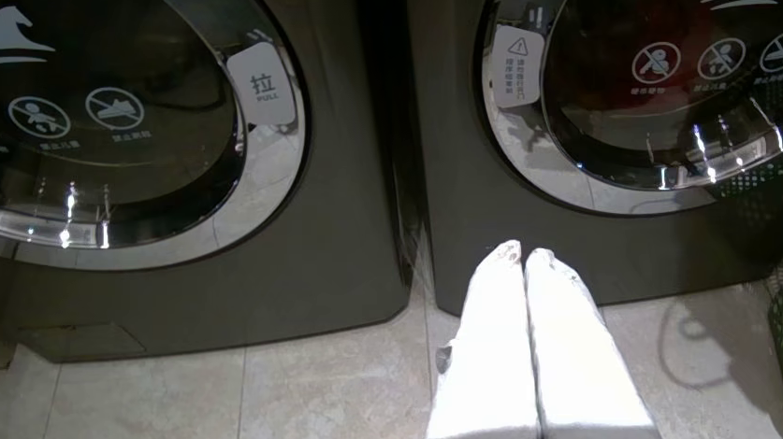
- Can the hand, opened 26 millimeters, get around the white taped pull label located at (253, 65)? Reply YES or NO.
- NO.
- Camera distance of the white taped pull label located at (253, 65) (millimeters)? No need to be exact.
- 621 millimeters.
